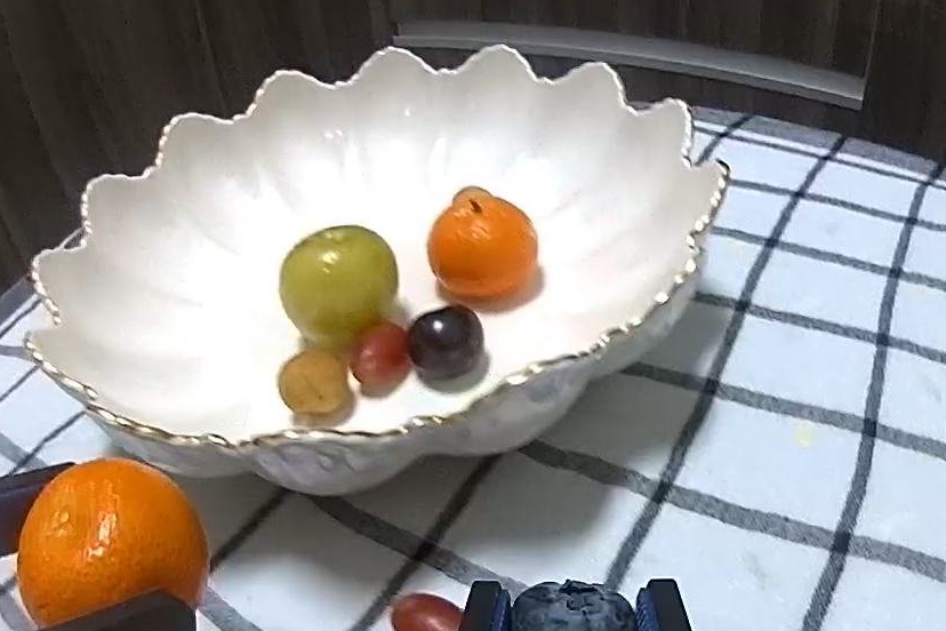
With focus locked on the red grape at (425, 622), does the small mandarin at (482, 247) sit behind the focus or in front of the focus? Behind the focus.
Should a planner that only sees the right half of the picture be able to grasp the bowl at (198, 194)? No.
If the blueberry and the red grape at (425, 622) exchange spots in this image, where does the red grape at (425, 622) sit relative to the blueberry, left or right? Right.
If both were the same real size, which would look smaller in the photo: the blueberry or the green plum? The green plum.
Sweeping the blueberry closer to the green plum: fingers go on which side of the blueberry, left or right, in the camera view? Right.
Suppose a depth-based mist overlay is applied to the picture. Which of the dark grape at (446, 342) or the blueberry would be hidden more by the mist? The dark grape.
